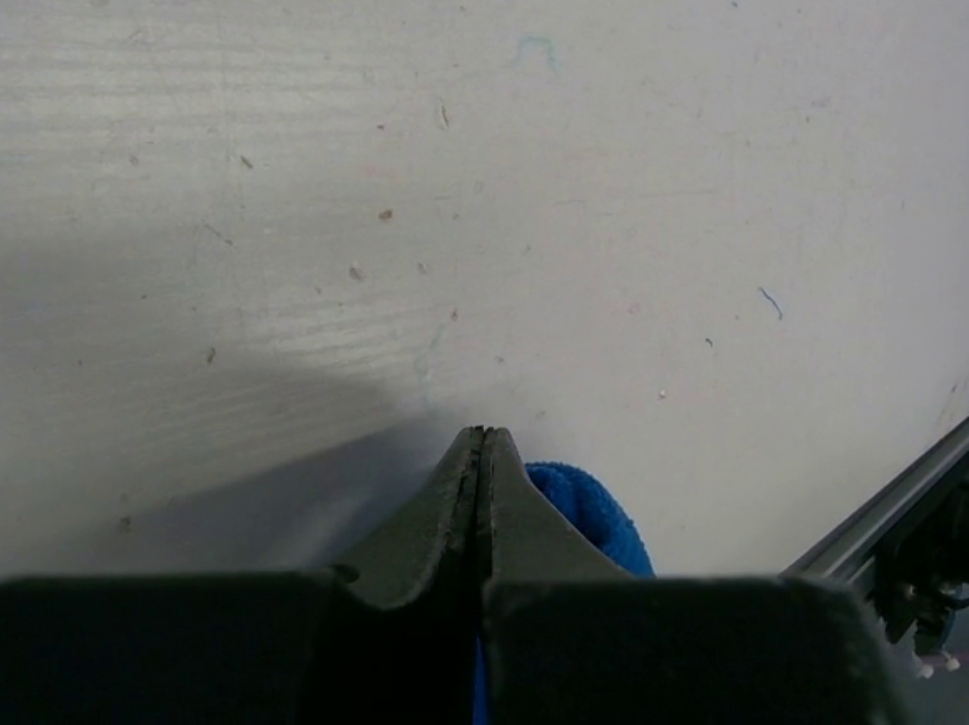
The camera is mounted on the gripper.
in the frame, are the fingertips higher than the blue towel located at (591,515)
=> Yes.
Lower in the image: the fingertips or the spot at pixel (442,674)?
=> The spot at pixel (442,674) is lower in the image.
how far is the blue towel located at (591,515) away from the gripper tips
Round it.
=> Close to 3cm.
